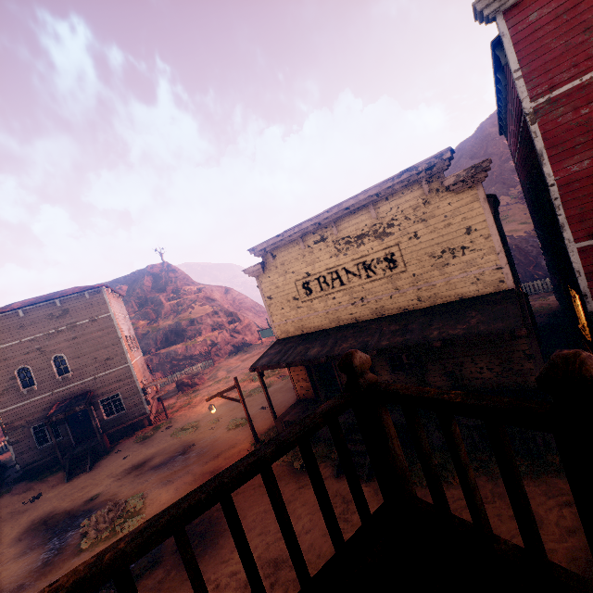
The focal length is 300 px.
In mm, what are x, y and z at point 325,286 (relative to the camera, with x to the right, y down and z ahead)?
(1262, -421, 12820)

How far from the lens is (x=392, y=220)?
1062 cm

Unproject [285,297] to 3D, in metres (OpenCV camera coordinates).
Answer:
(-0.51, 0.07, 14.19)

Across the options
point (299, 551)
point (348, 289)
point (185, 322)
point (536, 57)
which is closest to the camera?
point (299, 551)

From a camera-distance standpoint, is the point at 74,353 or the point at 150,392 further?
the point at 150,392

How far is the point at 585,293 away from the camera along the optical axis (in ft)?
27.0

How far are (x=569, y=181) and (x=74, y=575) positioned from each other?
11.4 m

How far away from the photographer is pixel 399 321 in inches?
414

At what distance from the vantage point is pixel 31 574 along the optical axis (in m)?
10.2

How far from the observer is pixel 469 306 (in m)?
9.28

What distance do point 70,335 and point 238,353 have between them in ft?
71.8

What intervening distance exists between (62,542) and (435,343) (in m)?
15.7

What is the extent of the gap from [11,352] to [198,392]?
44.7 feet

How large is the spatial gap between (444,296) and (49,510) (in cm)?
2052

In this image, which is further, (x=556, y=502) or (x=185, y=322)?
(x=185, y=322)

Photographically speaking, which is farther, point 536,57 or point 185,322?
point 185,322

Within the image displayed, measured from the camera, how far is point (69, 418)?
26328mm

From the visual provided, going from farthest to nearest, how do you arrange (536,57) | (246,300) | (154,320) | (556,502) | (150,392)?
(246,300), (154,320), (150,392), (536,57), (556,502)

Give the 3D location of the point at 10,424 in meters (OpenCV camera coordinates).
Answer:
(-18.63, 8.37, 19.33)

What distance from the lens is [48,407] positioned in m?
20.2

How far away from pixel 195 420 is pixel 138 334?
3093cm

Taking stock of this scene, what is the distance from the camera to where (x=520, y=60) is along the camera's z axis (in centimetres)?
796

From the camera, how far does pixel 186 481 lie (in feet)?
42.4
